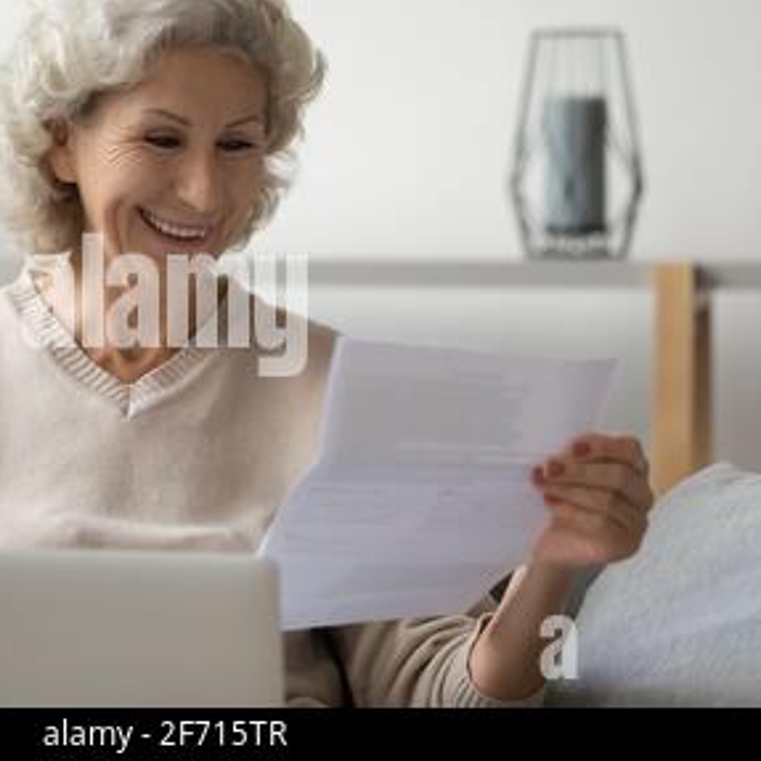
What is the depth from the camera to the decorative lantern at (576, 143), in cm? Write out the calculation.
Edges: (576, 27), (576, 258)
True size across the view ~ 24.2 cm
Apparent size = 258 - 27 = 231 px
Focal length ~ 3450 px
Depth = focal length * true size / apparent size = 3450 * 24.2 / 231 = 361.4 cm
